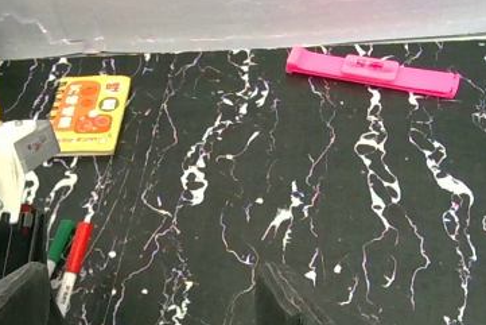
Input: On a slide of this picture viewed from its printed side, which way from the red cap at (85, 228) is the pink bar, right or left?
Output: right
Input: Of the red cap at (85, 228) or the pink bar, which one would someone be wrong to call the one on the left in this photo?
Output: the pink bar
